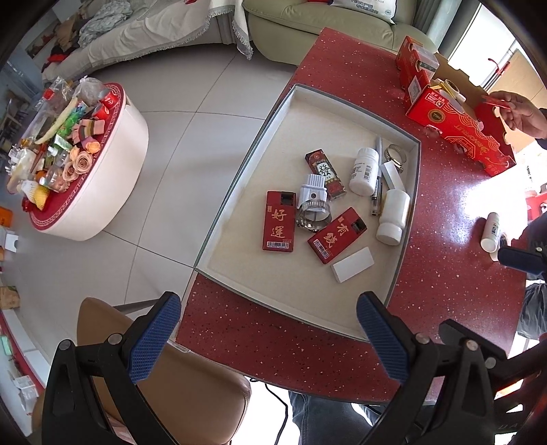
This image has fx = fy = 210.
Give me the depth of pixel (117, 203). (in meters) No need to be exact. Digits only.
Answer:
0.78
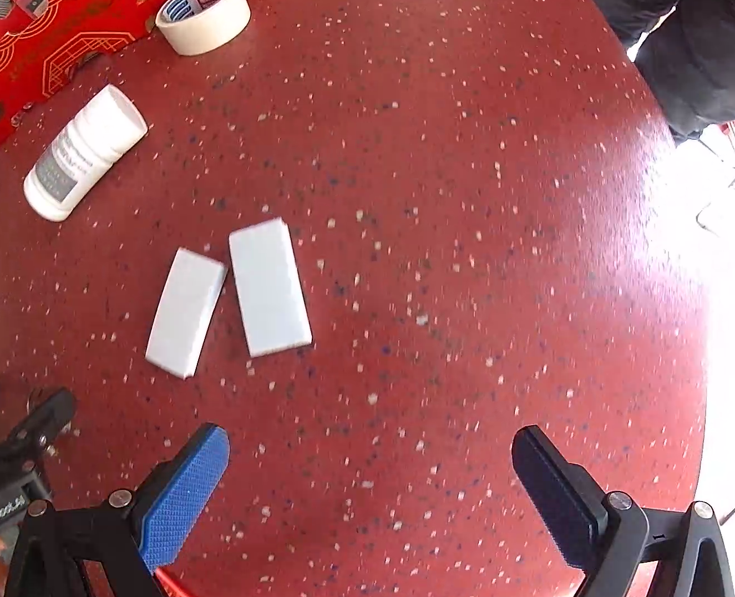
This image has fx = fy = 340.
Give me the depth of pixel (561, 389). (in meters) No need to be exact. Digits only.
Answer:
0.14
